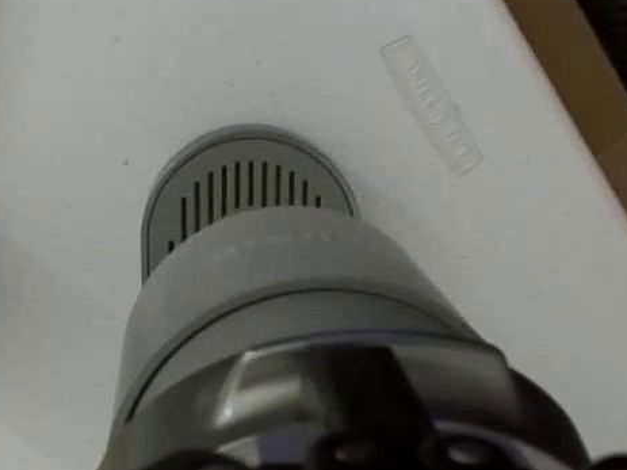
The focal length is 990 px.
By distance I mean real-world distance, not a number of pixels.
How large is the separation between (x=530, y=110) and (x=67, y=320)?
0.867 ft

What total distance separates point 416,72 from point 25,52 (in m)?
0.196

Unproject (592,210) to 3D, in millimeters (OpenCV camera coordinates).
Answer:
(144, -12, 546)

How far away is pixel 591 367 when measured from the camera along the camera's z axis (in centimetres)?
57.2

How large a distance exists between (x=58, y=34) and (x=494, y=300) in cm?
26.9

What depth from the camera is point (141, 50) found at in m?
0.495

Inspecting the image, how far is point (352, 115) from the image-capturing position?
1.700 ft

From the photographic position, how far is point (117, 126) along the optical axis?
50.3 centimetres

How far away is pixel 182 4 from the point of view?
1.615 feet

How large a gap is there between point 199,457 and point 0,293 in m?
0.424

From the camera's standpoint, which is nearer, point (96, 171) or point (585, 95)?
point (96, 171)

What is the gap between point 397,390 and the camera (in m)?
0.151

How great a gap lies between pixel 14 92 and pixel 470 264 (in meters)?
0.256

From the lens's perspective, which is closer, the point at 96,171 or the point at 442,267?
the point at 96,171

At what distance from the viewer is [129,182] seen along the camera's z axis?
51.2 cm

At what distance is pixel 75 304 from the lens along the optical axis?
1.717ft

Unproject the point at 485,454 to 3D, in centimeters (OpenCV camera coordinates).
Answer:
(2.2, 2.8, 13.0)

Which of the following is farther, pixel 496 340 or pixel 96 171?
pixel 496 340

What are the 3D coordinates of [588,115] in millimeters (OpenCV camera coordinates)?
(145, -63, 561)

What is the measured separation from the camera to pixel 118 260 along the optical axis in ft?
1.710

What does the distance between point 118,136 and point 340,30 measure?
0.123 meters
